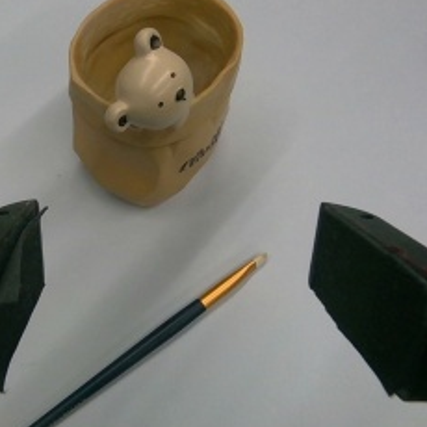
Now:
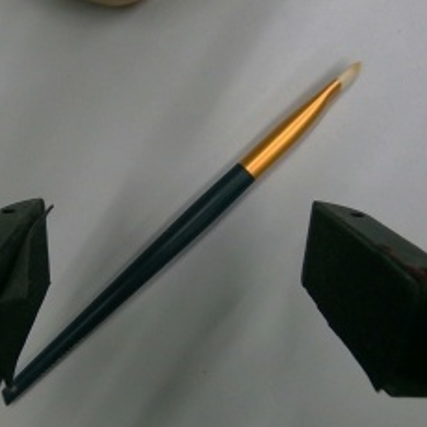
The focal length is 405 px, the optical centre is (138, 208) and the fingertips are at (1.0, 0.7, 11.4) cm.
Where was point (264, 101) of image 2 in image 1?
[214, 266]
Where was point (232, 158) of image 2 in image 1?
[194, 296]
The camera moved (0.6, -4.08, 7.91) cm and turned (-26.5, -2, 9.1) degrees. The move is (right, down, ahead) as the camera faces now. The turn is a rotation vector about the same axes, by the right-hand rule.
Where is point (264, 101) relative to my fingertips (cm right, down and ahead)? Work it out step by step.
In image 1: (214, 266)
Lens distortion: small
Without the rotation = (214, 266) rotated by (26.5, 2, -9.1) degrees = (226, 59)
Disparity in y = 59 − 101 = -42 px
Pixels from centre = 59 − 208 = -149 px
Depth = (focal length × move down − pixels from centre × move ahead) ÷ disparity = (405 × (-4.08) − (-149) × 7.91) ÷ (-42) = (-1652.4 − (-1178.59)) ÷ (-42) = -473.81 ÷ (-42) = 11.3 cm
Right of the camera = (x − centre x) × depth ÷ focal length = (264 − 138) × 11.3 ÷ 405 = 3.5 cm
Down from the camera = (y − centre y) × depth ÷ focal length = (101 − 208) × 11.3 ÷ 405 = -3.0 cm
From the fingertips = (right, down, depth) − fingertips = (3.5, -3.0, 11.3) − (1.0, 0.7, 11.4) = (2.5, -3.7, -0.1) cm
Is that point where the fingertips would close? no
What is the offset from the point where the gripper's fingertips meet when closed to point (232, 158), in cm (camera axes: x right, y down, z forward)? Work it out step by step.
In image 1: (194, 296)
Lens distortion: small
Without the rotation = (194, 296) rotated by (26.5, 2, -9.1) degrees = (208, 94)
Disparity in y = 94 − 158 = -64 px
Pixels from centre = 94 − 208 = -114 px
Depth = (focal length × move down − pixels from centre × move ahead) ÷ disparity = (405 × (-4.08) − (-114) × 7.91) ÷ (-64) = (-1652.4 − (-901.74)) ÷ (-64) = -750.66 ÷ (-64) = 11.7 cm
Right of the camera = (x − centre x) × depth ÷ focal length = (232 − 138) × 11.7 ÷ 405 = 2.7 cm
Down from the camera = (y − centre y) × depth ÷ focal length = (158 − 208) × 11.7 ÷ 405 = -1.4 cm
From the fingertips = (right, down, depth) − fingertips = (2.7, -1.4, 11.7) − (1.0, 0.7, 11.4) = (1.7, -2.1, 0.3) cm
Is that point where the fingertips would close? no
